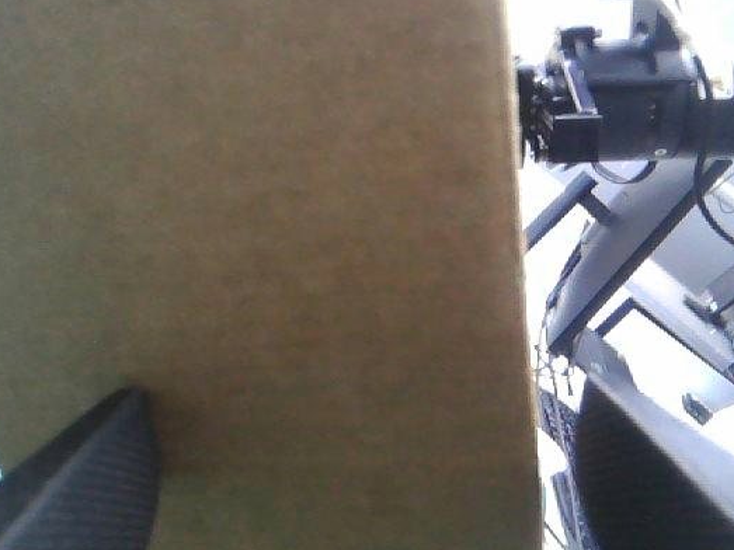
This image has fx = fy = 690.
I want to know how far the surface at (376, 226) is from the surface at (260, 183).
Options: 12.2 cm | 1.8 cm | 3.4 cm | 6.5 cm
Answer: 1.8 cm
I want to know how far the surface at (594, 438) is from the surface at (159, 455).
Options: 7.1 cm | 3.3 cm | 4.9 cm
Answer: 7.1 cm
I want to know how far the surface at (164, 108) is from the surface at (374, 463).
Options: 11.1 cm | 6.4 cm
Answer: 6.4 cm
Tell me the distance from the viewpoint to the surface at (260, 183).
Options: 15.4 cm | 10.0 cm
Answer: 10.0 cm
Who is nearer to the camera, the surface at (164, 108) or the surface at (159, 455)?
Options: the surface at (164, 108) | the surface at (159, 455)
Answer: the surface at (164, 108)
